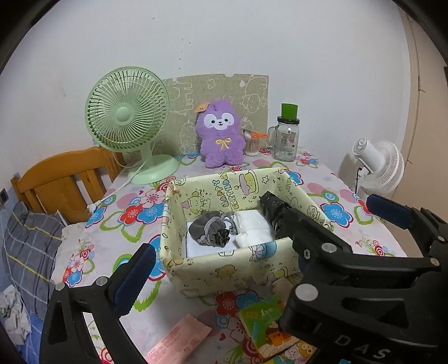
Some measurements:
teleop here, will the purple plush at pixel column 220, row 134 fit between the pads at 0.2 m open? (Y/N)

Y

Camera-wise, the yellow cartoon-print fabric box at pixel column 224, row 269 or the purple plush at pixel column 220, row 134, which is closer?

The yellow cartoon-print fabric box

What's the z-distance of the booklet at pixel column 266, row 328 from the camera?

14.7 cm

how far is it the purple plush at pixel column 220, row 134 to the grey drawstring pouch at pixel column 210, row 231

32.0 cm

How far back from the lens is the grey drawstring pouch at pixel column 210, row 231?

25.0 cm

